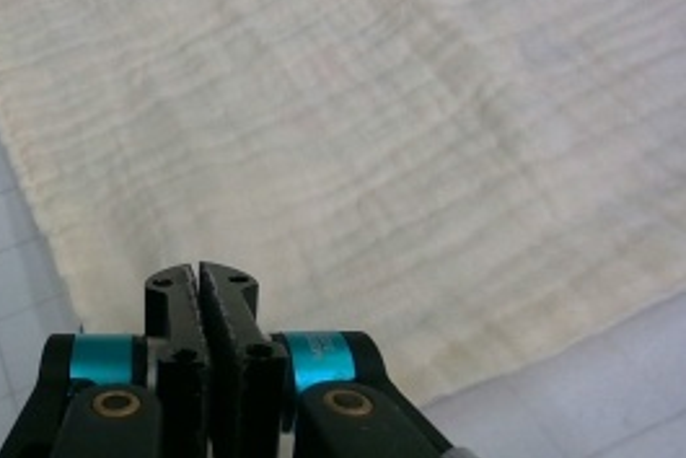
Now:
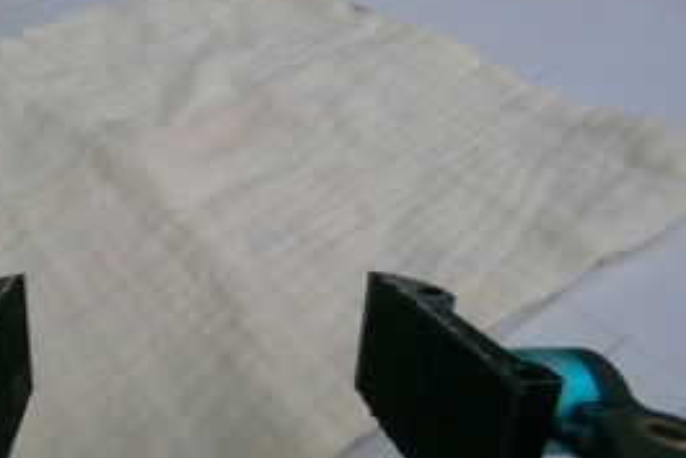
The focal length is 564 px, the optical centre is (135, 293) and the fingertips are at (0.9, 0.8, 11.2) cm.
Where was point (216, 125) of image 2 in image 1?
out of view
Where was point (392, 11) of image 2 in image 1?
out of view
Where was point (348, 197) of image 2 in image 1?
[662, 15]
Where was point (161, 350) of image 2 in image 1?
[406, 163]
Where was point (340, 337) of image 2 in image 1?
[650, 176]
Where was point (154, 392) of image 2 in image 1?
[394, 205]
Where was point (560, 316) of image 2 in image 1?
out of view
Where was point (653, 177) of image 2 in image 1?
out of view
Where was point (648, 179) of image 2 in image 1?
out of view
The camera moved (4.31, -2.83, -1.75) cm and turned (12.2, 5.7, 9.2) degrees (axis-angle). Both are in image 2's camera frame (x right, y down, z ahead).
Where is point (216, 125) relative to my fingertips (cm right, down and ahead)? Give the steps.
In image 1: out of view, so can't triangulate
Depth ~ 24.0 cm
Right of the camera = (x - centre x) * depth / focal length = (216 - 135) * 24.0 / 564 = 3.4 cm
Down from the camera = (y - centre y) * depth / focal length = (125 - 293) * 24.0 / 564 = -7.1 cm
Offset = (right, down, depth) - fingertips = (3.4, -7.1, 24.0) - (0.9, 0.8, 11.2) = (2.5, -7.9, 12.8) cm
Between the fingers? no
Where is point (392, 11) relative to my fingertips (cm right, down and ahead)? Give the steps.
In image 1: out of view, so can't triangulate
Depth ~ 28.4 cm
Right of the camera ~ 13.1 cm
Down from the camera ~ -14.4 cm
Offset = (right, down, depth) - fingertips = (13.1, -14.4, 28.4) - (0.9, 0.8, 11.2) = (12.2, -15.2, 17.2) cm
Between the fingers? no
